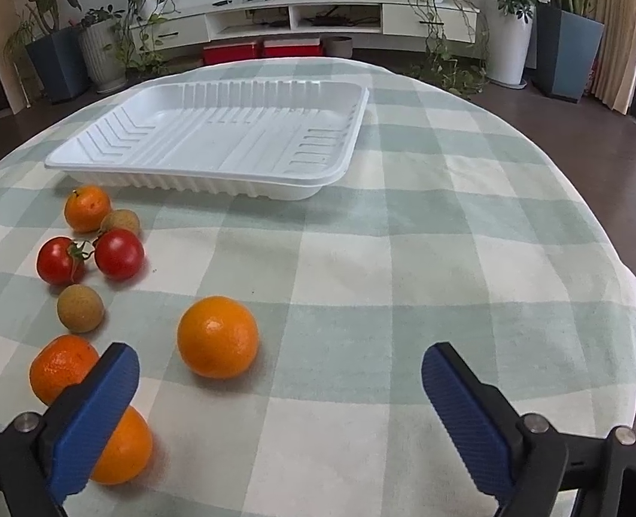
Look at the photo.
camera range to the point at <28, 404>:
14.0 cm
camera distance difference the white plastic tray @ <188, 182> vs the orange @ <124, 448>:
14.4 cm
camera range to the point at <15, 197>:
28.6 cm
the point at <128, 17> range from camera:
177.0 cm
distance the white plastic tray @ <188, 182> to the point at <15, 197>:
22.2 cm
